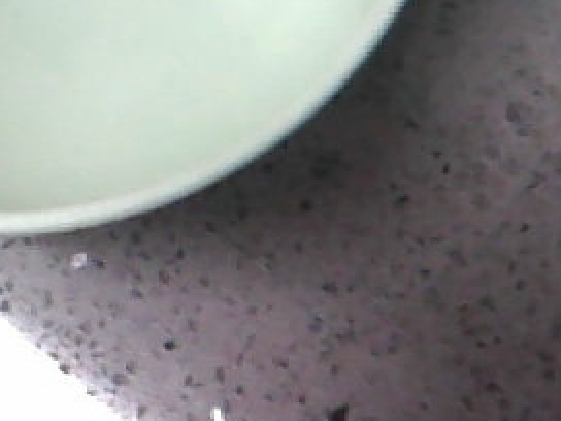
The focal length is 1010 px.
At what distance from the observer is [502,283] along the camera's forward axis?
19.4 centimetres

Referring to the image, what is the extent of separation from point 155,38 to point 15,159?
3.7 cm

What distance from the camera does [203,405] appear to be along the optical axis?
19.0 centimetres

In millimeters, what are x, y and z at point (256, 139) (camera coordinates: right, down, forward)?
(-3, -10, 146)

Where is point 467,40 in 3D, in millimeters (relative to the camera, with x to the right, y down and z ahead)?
(37, -33, 201)

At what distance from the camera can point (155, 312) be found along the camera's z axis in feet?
0.63

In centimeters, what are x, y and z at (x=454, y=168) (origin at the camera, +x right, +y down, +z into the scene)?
(3.4, -0.8, 19.7)

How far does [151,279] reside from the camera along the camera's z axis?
0.637 feet

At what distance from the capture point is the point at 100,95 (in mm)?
188

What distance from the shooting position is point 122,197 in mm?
147

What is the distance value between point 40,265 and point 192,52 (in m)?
0.05

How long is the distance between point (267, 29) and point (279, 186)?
0.097ft

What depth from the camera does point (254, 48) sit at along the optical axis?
19.0cm

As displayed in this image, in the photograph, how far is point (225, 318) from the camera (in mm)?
193

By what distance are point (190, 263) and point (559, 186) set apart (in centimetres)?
7.3

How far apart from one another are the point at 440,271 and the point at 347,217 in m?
0.02

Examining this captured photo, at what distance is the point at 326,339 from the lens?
19.2 centimetres

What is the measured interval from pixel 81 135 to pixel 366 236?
57 mm
